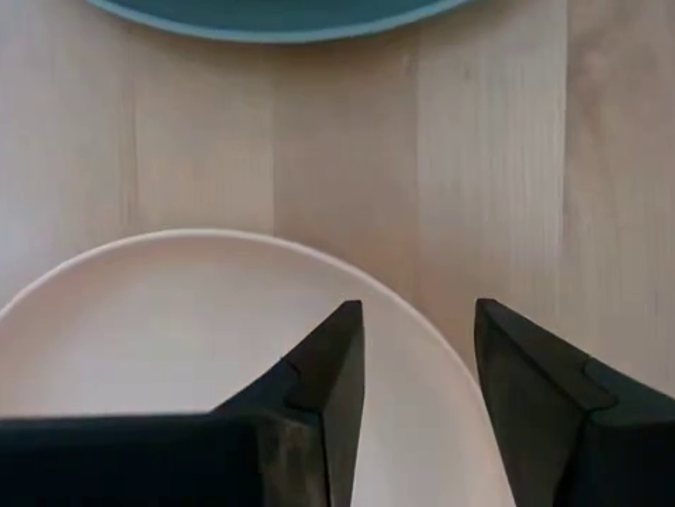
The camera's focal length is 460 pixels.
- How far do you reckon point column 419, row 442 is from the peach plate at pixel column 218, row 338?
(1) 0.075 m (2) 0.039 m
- 1
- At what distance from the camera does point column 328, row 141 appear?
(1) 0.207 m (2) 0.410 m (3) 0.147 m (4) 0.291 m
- 3
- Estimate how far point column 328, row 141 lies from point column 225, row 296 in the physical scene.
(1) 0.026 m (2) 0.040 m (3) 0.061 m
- 3
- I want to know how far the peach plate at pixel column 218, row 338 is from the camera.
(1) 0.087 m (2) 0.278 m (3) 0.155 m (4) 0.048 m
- 3
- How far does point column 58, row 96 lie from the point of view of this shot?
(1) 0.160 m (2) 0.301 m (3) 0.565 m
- 1
